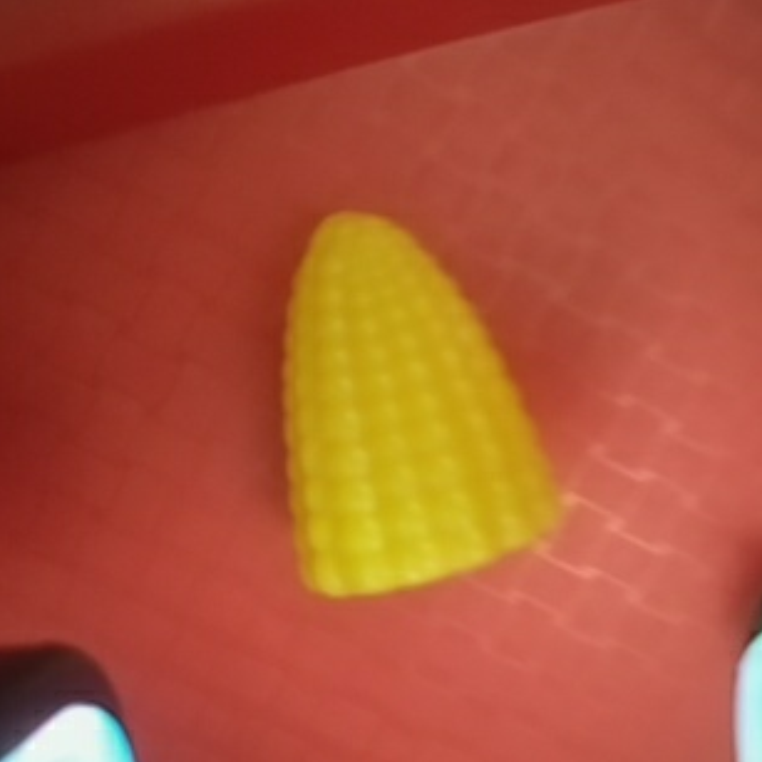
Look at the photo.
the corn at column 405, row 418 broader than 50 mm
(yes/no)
No
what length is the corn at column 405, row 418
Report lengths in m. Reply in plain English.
At its longest, the corn at column 405, row 418 measures roughly 0.043 m.
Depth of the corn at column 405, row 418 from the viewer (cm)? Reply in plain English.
Relative to the camera, the corn at column 405, row 418 sits at a depth of 8.6 cm.
